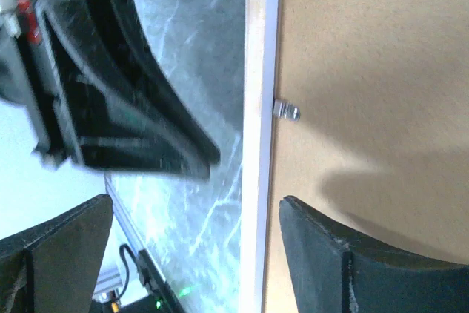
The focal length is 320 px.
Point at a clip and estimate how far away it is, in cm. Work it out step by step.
Position in the image: (287, 110)
Opposite edges: (273, 107), (300, 112)
Apparent size = √((300 - 273)² + (112 - 107)²) = 27 px
Real size ≈ 1.3 cm
Distance = focal length × real size / apparent size = 320 × 1.3 / 27 = 15.4 cm
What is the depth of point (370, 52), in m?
0.12
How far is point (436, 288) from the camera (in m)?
0.05
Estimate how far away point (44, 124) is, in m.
0.18
